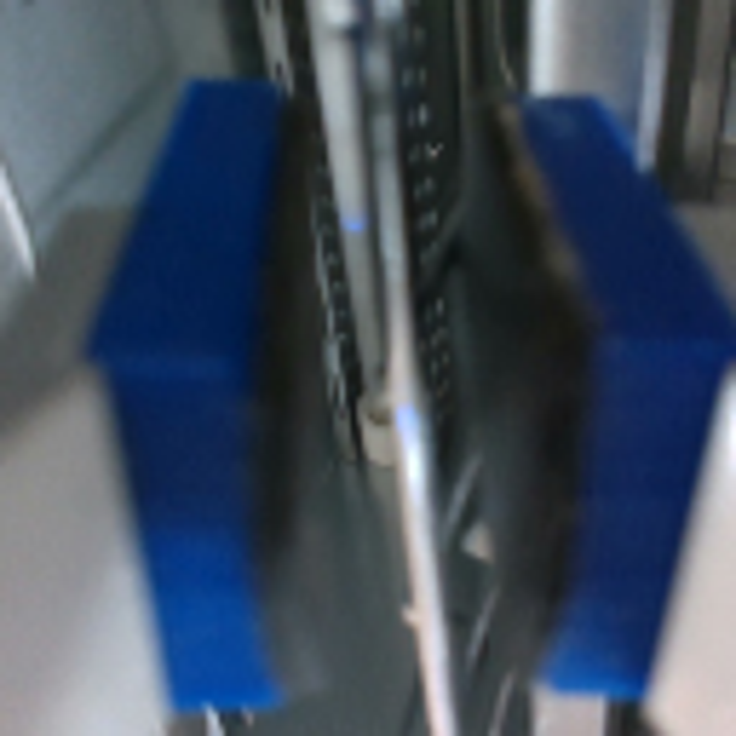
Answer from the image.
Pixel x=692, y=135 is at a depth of 24.7 centimetres.
